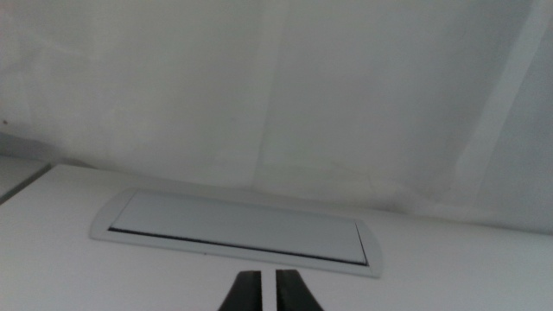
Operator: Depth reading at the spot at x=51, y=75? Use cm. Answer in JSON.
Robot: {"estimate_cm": 51.4}
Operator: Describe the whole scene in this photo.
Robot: A pale, mostly bare surface holds a flat grey-framed piece with rounded ends and a dark line along its near edge. Behind it is a cloudy grey, slightly see-through backdrop. Two dark gripper tips show at the bottom of the view.
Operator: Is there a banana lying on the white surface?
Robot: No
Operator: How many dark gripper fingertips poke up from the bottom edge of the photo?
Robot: Two
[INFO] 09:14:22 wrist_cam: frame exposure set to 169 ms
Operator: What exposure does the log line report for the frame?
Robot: 169 ms
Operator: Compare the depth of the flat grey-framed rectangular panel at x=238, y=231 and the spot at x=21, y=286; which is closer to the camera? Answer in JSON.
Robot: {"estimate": "spot at x=21, y=286"}
